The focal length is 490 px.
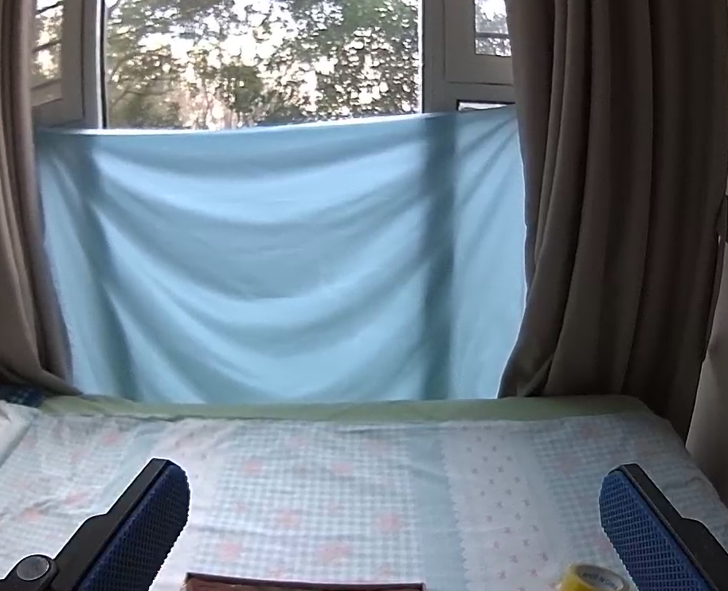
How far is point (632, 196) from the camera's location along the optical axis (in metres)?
0.898

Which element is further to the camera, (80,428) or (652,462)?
(80,428)

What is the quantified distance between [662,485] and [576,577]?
1.109 ft

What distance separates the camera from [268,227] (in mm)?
1181

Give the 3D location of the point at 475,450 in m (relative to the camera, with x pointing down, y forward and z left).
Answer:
(0.299, 0.904, -0.214)

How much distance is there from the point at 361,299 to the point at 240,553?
70.1 cm

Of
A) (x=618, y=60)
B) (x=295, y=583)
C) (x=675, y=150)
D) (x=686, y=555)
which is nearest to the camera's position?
(x=686, y=555)

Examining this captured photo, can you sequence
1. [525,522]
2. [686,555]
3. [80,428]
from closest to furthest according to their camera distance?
[686,555] < [525,522] < [80,428]

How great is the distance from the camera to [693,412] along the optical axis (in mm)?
1004

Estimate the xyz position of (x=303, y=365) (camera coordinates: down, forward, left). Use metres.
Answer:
(0.185, 1.292, 0.163)

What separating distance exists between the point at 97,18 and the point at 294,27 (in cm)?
55.2

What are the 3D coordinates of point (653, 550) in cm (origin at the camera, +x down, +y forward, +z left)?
(4.9, 7.3, -5.6)

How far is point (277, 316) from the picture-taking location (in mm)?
1250

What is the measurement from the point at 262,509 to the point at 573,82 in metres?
0.966

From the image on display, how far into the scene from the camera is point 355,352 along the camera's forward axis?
127.9cm

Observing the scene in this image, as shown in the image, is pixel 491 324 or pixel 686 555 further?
pixel 491 324

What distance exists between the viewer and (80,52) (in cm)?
104.3

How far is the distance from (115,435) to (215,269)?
0.482 metres

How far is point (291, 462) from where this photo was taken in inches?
35.38

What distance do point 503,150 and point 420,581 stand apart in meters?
0.931

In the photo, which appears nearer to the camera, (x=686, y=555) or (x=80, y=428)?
(x=686, y=555)

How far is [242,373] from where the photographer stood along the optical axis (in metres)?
1.305

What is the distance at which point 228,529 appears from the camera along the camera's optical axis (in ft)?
2.411
